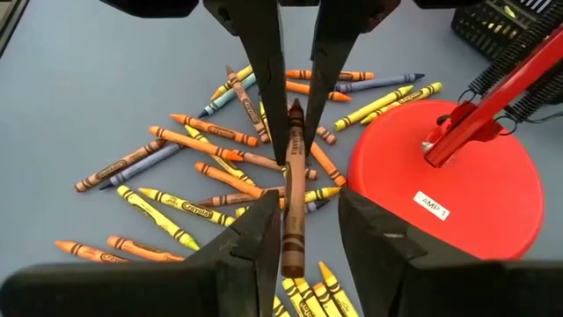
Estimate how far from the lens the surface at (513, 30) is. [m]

0.259

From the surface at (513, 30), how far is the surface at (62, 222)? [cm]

43.6

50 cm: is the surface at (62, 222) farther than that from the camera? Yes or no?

no

